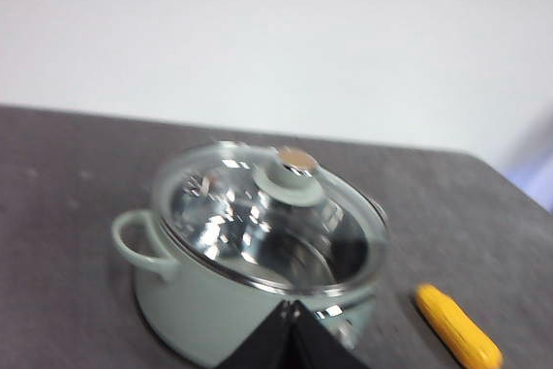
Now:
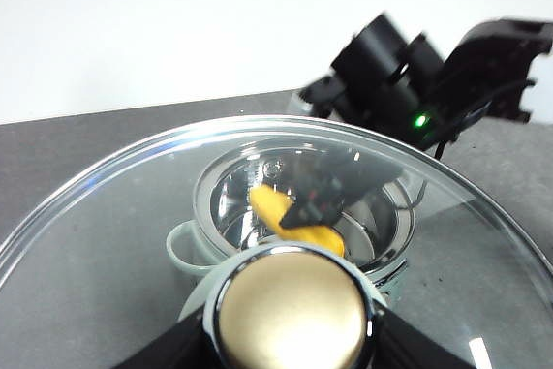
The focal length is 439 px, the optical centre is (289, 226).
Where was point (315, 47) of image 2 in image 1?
[294, 94]
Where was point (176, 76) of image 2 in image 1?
[151, 89]
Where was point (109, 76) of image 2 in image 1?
[80, 73]
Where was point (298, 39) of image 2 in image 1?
[280, 82]
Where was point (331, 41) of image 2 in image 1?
[311, 92]
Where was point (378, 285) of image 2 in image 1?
[343, 310]
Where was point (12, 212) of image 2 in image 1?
out of view
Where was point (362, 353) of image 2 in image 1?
on the gripper
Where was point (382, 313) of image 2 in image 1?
on the gripper
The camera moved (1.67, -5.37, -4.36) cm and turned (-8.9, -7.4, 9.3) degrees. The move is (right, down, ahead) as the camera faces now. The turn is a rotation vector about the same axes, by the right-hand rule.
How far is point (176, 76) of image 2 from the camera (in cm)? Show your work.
In image 1: (151, 89)
Lens distortion: small
With the camera's turn undone = (151, 89) rotated by (8.9, 7.4, -9.3) degrees = (179, 37)
Parallax in y = 37 - 76 = -39 px
Pixels from centre = 37 - 226 = -189 px
Depth = (focal length * move down - pixels from centre * move ahead) / parallax = (439 * (-5.37) - (-189) * (-4.36)) / (-39) = (-2357.43 - 824.04) / (-39) = -3181.47 / (-39) = 81.6 cm
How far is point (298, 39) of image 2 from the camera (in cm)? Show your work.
In image 1: (280, 82)
Lens distortion: small
With the camera's turn undone = (280, 82) rotated by (8.9, 7.4, -9.3) degrees = (307, 0)
Parallax in y = 0 - 39 = -39 px
Pixels from centre = 0 - 226 = -226 px
Depth = (focal length * move down - pixels from centre * move ahead) / parallax = (439 * (-5.37) - (-226) * (-4.36)) / (-39) = (-2357.43 - 985.36) / (-39) = -3342.79 / (-39) = 85.7 cm
